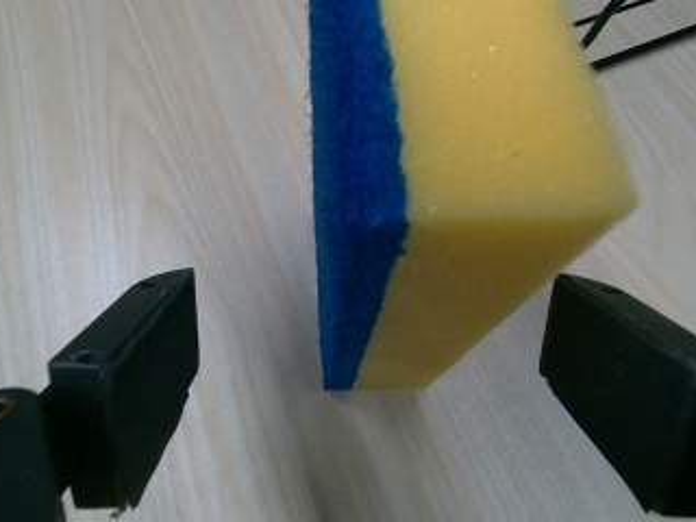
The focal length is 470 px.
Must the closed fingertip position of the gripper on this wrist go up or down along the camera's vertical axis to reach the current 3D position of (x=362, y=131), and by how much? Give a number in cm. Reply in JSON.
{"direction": "up", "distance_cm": 2.2}

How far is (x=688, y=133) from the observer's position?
19.6cm

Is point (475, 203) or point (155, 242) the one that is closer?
point (475, 203)

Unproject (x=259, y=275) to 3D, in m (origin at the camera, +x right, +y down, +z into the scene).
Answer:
(-0.031, 0.005, 0.166)

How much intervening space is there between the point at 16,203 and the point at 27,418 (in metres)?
0.153

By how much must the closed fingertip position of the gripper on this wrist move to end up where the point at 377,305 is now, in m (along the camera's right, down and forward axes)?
(0.002, 0.001, -0.038)

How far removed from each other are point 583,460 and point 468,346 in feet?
0.238

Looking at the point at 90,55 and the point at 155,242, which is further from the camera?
the point at 90,55

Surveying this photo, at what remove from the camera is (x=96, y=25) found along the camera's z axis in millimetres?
215

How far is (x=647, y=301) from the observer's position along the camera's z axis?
0.547 feet

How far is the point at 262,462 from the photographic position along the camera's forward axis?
14.1 cm

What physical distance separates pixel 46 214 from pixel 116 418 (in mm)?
143

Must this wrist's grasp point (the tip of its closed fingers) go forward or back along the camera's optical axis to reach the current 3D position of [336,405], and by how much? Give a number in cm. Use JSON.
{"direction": "forward", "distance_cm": 3.6}

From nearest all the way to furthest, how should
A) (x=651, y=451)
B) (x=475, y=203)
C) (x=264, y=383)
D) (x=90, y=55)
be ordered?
(x=475, y=203) < (x=651, y=451) < (x=264, y=383) < (x=90, y=55)

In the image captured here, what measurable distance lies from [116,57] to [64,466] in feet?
0.647

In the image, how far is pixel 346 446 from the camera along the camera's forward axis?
0.144 meters

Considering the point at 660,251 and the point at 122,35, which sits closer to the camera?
the point at 660,251

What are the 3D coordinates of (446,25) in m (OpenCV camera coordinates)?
(0.013, -0.031, 0.062)

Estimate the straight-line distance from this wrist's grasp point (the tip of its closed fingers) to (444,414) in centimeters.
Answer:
6.2

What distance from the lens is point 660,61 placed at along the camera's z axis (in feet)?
0.696

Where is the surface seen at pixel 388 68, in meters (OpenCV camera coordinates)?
(0.005, -0.024, 0.059)

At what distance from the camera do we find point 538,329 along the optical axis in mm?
162

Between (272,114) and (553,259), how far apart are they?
15.7 centimetres

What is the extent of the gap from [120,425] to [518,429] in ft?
0.401

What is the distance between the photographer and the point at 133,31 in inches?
8.40

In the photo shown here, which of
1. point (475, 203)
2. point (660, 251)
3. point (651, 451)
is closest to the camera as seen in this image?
point (475, 203)

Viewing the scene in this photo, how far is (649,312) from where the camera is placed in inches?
3.19
